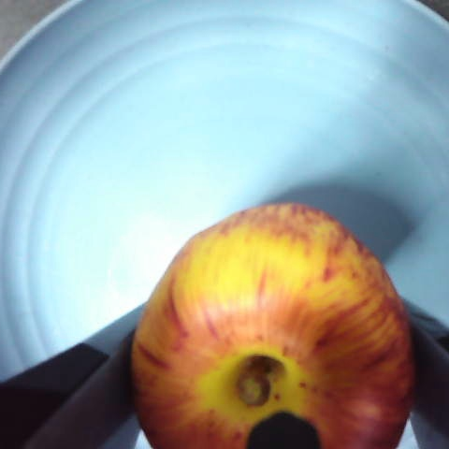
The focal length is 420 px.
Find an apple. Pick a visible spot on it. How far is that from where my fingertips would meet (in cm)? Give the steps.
Where the fingertips would meet: at (276, 304), depth ≈ 13.4 cm
Apple: at (274, 315), depth ≈ 8.1 cm
Ahead = object depth − fingertip depth = 8.1 − 13.4 = -5.3 cm
Right of the fingertips ≈ 0.0 cm
Down from the fingertips ≈ -0.8 cm
Straight-line distance = √(ahead² + right² + down²) = √((-5.3)² + 0.0² + (-0.8)²) = 5.4 cm
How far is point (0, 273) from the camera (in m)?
0.147
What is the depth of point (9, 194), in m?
0.142
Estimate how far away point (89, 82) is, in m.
0.139
